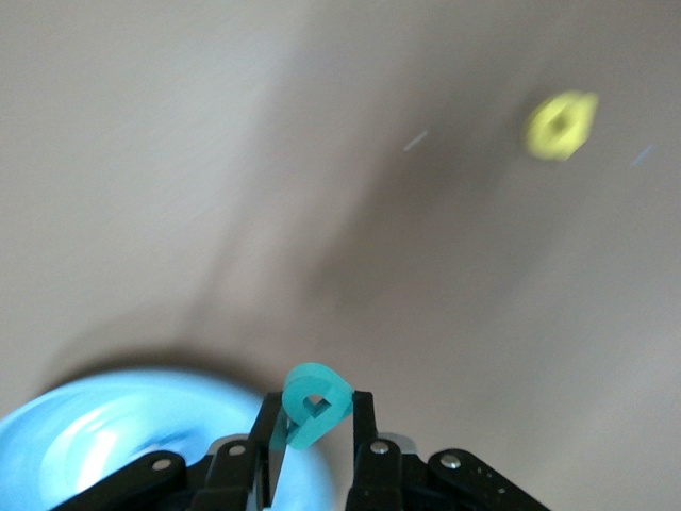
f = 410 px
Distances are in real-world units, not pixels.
Measure the straight-line distance from point <563, 399> to point <189, 121>.
=> ~26.5 centimeters
Distance between point <560, 390> and point <56, 448> please
=> ~30.0 centimeters
Roughly how far is point <36, 423> from point <320, 267> in the actual scene?
=> ~17.8 centimeters
camera to point <560, 390> distance pls
=> ~25.3 centimeters
i need the depth for point <563, 399>
=> ~25.5 centimeters
Please compare point <189, 121> and point <36, 423> and say which is nearer to the camera.
=> Point <189, 121>
Depth of point <320, 267> from the viewer?
=> ~21.8 centimeters
